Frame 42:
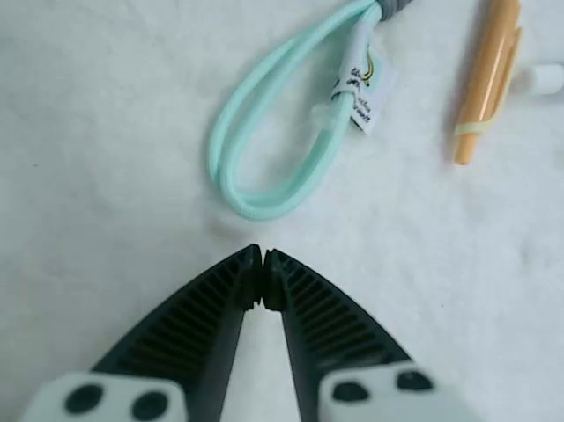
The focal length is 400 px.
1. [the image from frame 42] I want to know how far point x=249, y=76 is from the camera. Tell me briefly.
156 mm.
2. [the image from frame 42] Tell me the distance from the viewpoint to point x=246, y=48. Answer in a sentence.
Point x=246, y=48 sits about 159 mm away.
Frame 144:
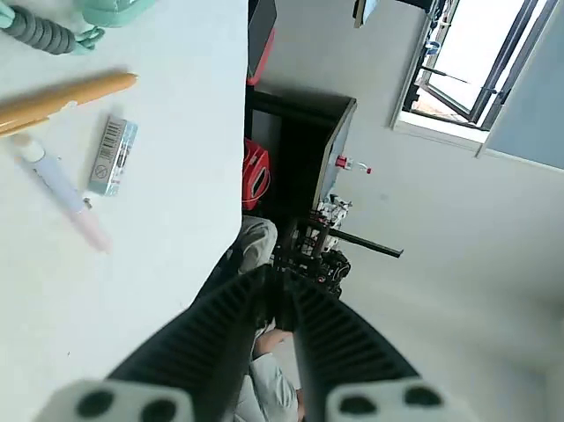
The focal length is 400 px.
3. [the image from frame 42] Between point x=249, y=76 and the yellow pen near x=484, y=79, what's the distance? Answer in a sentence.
The distance is about 98 mm.
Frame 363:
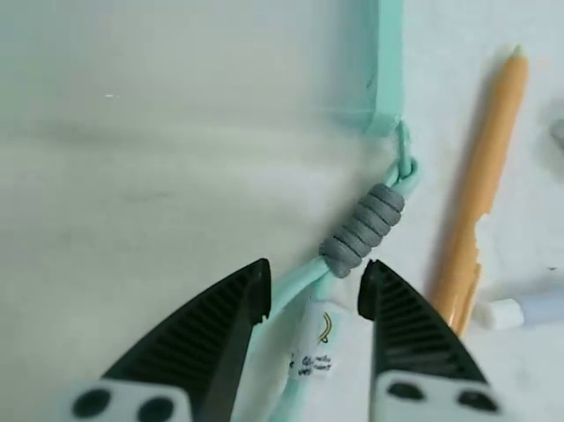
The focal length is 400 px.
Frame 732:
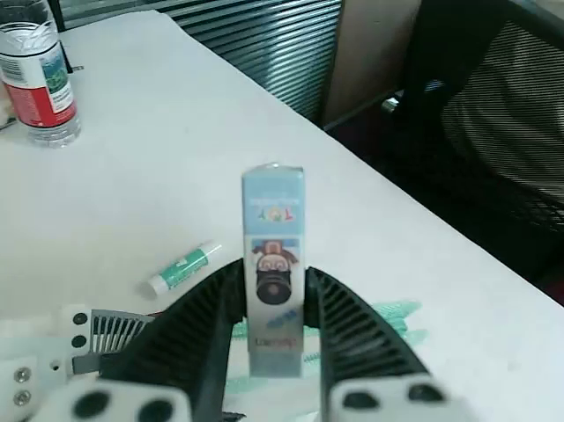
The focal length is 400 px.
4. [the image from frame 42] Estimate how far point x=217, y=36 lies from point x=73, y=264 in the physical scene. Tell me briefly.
Around 102 mm.
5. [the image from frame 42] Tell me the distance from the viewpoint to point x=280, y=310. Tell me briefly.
118 mm.
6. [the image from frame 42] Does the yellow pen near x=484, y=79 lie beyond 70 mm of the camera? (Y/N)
Y
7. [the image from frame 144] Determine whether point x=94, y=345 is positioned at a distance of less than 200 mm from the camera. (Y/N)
N
